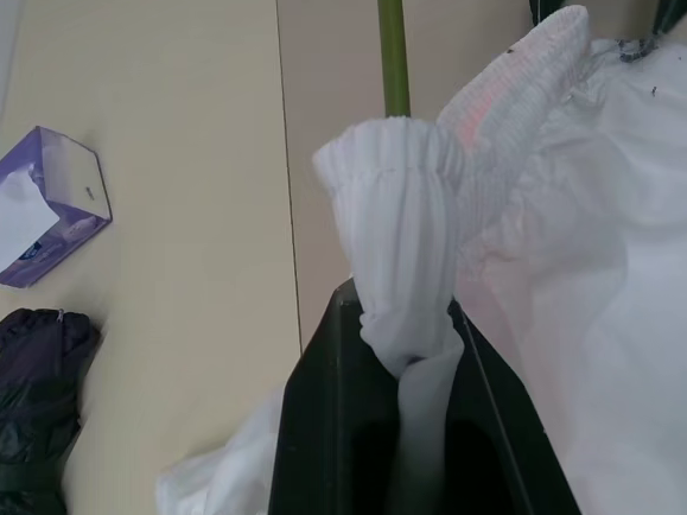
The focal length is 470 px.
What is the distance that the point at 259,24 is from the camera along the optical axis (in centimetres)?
39.9

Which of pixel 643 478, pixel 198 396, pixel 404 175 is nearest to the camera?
pixel 404 175

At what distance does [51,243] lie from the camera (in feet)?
1.283

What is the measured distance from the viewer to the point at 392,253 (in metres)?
0.062

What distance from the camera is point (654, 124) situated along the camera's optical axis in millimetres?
233

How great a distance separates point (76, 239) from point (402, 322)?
0.417m

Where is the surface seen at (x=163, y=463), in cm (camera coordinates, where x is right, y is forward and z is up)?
(-12.4, 31.5, -14.2)

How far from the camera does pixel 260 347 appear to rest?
305mm

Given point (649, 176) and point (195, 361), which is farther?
point (195, 361)

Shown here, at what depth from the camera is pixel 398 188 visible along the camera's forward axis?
2.44 inches

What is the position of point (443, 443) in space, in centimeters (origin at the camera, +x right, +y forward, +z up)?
(1.3, 6.1, -2.4)

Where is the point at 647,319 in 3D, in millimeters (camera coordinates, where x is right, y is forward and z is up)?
(139, 212, -29)

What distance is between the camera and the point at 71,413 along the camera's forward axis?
0.351 m

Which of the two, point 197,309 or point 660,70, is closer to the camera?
point 660,70

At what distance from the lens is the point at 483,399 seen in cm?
6.0

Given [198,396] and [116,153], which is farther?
[116,153]

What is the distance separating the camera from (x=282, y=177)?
339mm

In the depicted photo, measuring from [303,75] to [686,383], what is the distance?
311 millimetres

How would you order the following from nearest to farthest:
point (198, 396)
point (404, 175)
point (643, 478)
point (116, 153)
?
1. point (404, 175)
2. point (643, 478)
3. point (198, 396)
4. point (116, 153)

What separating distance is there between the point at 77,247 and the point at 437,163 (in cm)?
43.0

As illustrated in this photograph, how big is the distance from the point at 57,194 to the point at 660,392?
0.423 metres

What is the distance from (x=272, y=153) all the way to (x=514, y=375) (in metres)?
0.311
